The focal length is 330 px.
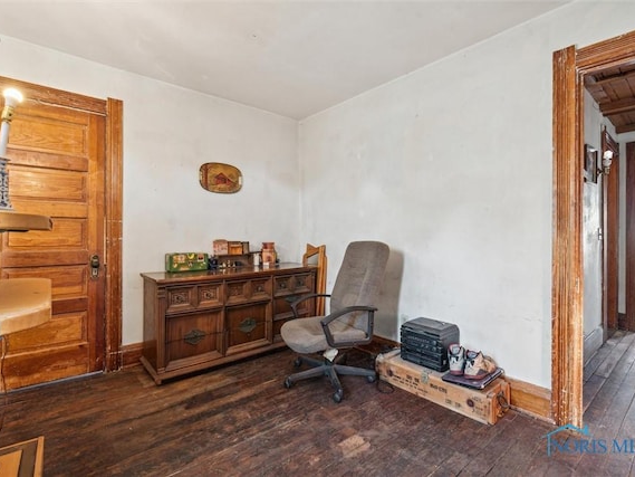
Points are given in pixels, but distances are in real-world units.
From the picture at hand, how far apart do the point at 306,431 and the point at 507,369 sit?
4.75ft

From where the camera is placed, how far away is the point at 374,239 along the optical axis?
3.21 meters

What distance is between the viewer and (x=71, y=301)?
2.59 m

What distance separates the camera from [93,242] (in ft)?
8.82

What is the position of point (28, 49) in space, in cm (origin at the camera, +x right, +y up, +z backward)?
(-217, 141, -241)

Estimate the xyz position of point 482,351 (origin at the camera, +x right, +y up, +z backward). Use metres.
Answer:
(1.21, -0.83, -2.45)

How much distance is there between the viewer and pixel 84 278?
2665mm

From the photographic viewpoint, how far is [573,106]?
2015 mm

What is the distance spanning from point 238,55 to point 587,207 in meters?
3.18

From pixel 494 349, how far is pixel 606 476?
844 mm

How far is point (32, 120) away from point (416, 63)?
303cm

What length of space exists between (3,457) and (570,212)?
10.1 ft

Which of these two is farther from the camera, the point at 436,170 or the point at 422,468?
the point at 436,170

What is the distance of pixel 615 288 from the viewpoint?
4096 millimetres

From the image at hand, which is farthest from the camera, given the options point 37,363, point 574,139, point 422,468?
point 37,363

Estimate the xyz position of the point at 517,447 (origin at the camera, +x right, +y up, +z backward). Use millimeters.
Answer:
(1103, -1155, -1862)

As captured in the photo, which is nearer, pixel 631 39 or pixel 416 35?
pixel 631 39

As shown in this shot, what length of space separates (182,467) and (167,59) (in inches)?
111

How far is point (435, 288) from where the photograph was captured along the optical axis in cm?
274

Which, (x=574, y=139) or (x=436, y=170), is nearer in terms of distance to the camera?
(x=574, y=139)

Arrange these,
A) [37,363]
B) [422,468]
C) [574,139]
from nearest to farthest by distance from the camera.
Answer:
[422,468] → [574,139] → [37,363]

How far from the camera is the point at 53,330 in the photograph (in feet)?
8.26

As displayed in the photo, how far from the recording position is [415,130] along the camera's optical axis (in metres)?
2.85
